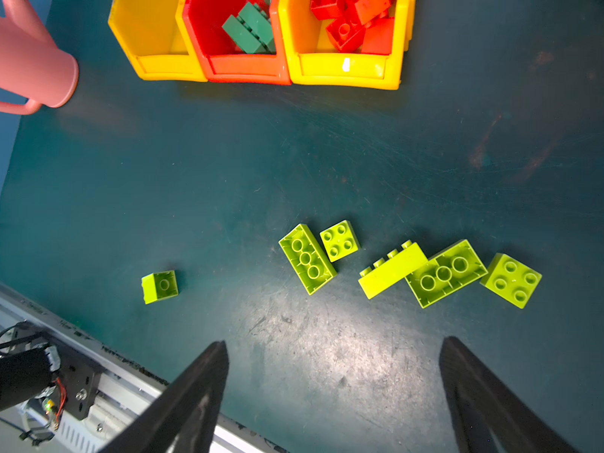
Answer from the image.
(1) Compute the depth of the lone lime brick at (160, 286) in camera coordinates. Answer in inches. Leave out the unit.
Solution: 13.4
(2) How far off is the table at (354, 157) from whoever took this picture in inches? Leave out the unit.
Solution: 11.2
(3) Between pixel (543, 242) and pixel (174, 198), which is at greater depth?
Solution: pixel (174, 198)
